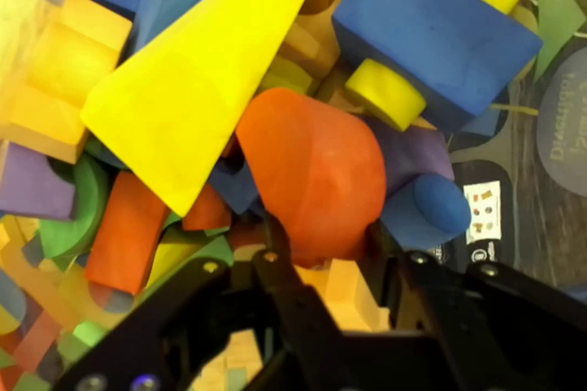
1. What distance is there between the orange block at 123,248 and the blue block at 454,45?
approximately 0.211 metres
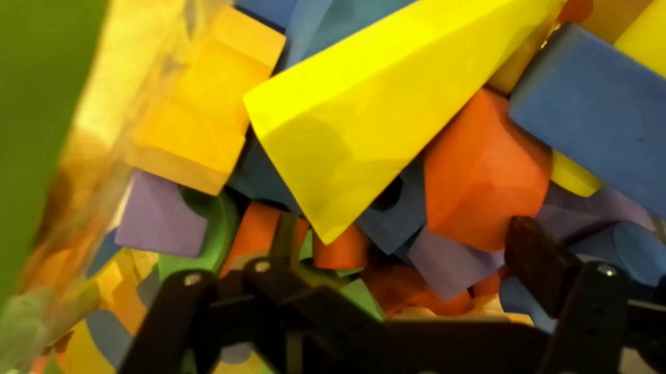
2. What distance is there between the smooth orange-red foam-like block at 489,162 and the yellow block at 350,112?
approximately 0.056 metres
